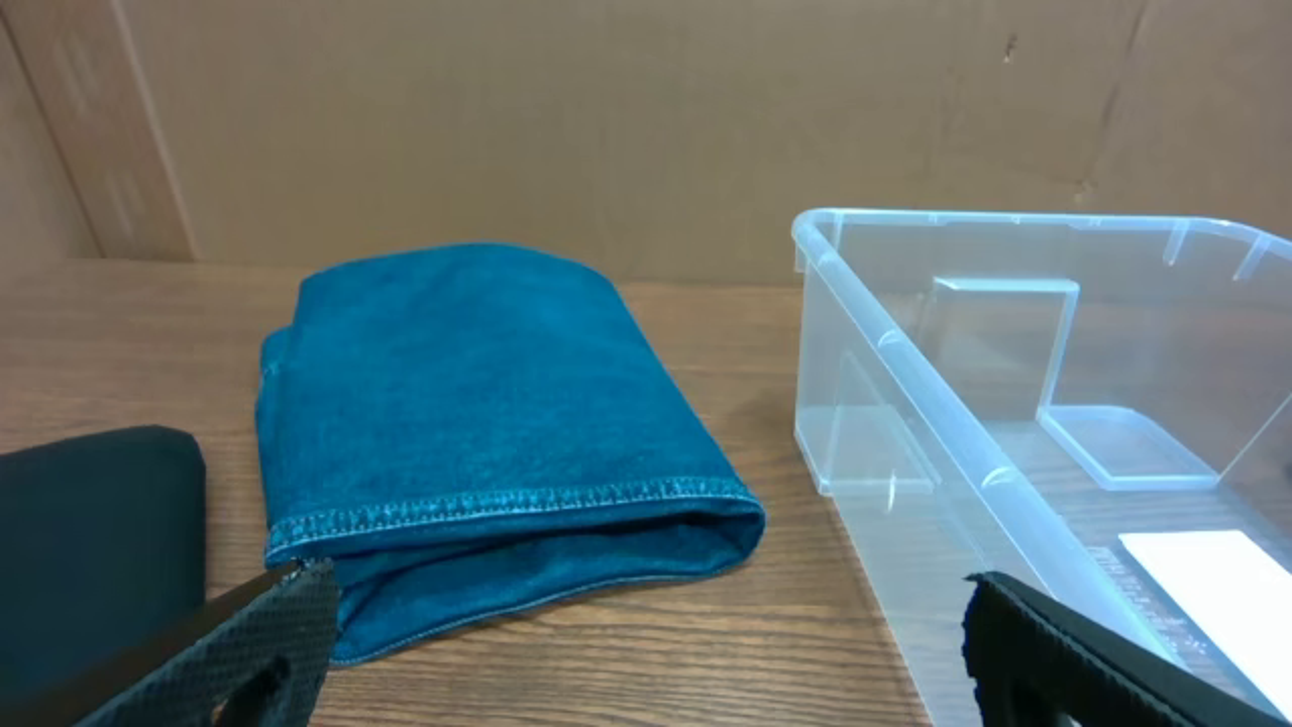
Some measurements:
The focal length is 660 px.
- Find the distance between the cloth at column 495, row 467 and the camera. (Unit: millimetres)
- about 284 millimetres
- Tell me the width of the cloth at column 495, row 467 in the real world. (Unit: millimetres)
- about 205 millimetres
